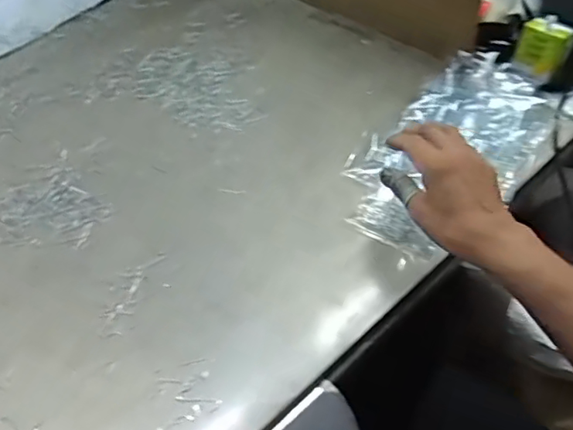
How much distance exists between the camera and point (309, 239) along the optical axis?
0.54 m

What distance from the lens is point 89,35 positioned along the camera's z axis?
826 millimetres

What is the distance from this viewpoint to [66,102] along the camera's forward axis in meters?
0.70

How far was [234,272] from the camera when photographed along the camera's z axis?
515 millimetres

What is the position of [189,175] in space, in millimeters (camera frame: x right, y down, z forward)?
(-108, -45, 603)

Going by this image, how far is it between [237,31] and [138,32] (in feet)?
0.49

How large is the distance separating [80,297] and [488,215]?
0.36 meters

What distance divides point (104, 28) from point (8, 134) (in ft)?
0.87

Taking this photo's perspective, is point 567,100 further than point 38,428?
Yes

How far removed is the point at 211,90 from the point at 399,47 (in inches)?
11.22

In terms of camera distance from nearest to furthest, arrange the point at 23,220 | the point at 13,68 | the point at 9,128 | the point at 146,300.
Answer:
1. the point at 146,300
2. the point at 23,220
3. the point at 9,128
4. the point at 13,68

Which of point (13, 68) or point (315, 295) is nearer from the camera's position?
point (315, 295)

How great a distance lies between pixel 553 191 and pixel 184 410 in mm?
598

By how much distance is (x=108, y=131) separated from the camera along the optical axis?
658mm

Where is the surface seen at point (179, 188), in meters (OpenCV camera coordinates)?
(-0.116, -0.029, 0.587)

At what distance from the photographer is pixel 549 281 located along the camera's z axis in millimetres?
415

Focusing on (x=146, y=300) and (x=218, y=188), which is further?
(x=218, y=188)

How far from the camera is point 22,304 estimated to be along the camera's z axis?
491 mm

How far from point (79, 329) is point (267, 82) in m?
0.41

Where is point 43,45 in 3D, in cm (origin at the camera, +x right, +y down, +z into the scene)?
(-36.1, -25.3, 80.1)

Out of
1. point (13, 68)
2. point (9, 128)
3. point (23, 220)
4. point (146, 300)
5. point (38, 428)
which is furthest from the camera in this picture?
point (13, 68)

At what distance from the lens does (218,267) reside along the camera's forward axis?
0.52 m

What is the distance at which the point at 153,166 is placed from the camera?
2.009ft
